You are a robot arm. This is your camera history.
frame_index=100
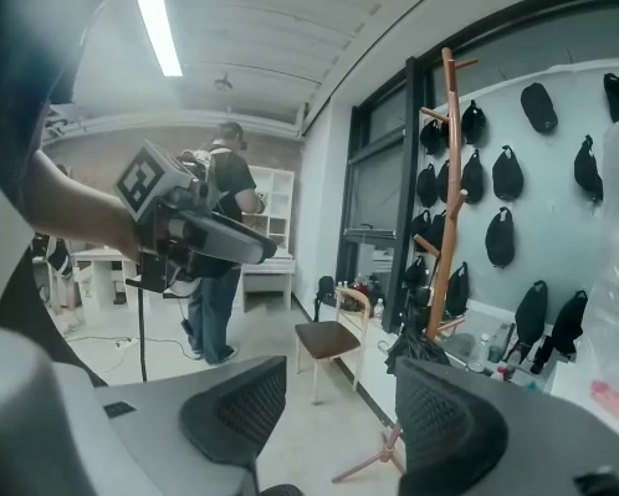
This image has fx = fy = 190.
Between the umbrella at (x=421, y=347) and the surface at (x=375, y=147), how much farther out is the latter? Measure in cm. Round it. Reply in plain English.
About 108 centimeters.
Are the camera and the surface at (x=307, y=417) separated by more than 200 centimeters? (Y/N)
N
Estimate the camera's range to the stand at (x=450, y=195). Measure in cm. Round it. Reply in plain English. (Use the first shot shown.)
About 40 centimeters.
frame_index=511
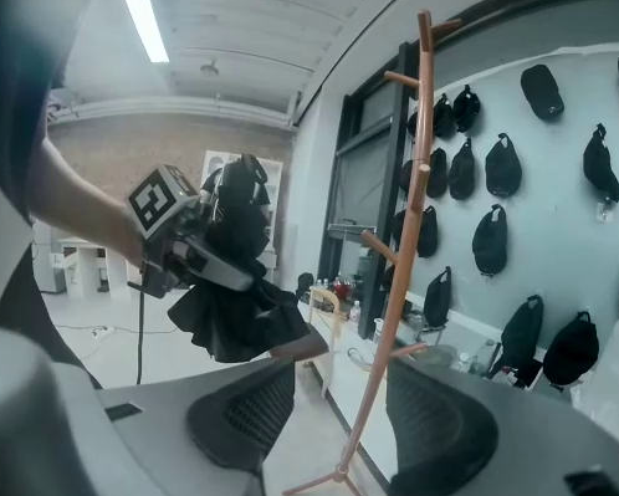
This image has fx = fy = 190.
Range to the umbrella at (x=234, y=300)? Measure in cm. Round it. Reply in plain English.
About 22 centimeters.
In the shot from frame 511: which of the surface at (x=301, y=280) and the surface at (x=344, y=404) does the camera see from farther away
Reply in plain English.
The surface at (x=301, y=280), I'd say.
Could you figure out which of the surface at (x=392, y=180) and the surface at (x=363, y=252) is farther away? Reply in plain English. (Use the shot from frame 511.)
My answer is the surface at (x=363, y=252).
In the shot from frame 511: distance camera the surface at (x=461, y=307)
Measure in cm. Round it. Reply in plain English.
It's about 63 centimeters away.
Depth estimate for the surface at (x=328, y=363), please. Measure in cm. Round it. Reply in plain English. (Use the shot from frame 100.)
The surface at (x=328, y=363) sits about 138 centimeters away.
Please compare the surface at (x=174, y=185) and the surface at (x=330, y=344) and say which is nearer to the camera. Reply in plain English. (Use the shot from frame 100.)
Closer: the surface at (x=174, y=185)
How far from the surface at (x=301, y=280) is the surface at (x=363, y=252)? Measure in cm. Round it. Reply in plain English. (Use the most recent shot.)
About 66 centimeters.
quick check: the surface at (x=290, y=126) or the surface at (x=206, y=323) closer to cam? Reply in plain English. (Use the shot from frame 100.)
That would be the surface at (x=206, y=323).
